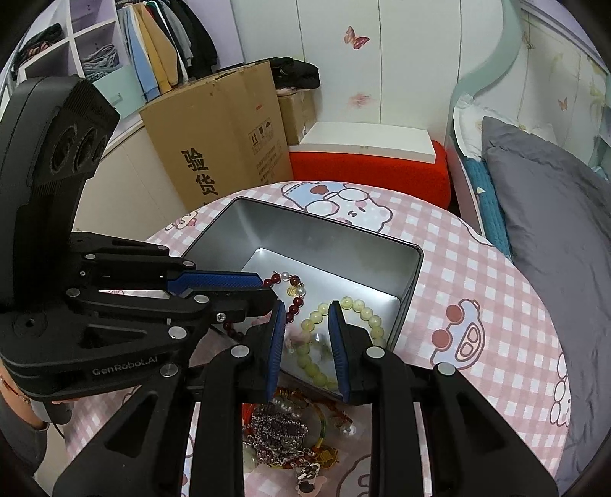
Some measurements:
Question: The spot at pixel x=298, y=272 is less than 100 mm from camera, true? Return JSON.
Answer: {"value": false}

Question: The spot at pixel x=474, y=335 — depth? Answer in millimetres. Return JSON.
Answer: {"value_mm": 144}

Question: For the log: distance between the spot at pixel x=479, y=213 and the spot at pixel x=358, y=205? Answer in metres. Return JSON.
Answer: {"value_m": 0.647}

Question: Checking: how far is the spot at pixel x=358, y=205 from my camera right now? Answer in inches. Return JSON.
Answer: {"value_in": 9.6}

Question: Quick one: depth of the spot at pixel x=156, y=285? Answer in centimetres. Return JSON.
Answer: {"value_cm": 11.8}

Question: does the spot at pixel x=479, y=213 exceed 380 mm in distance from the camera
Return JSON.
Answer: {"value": true}

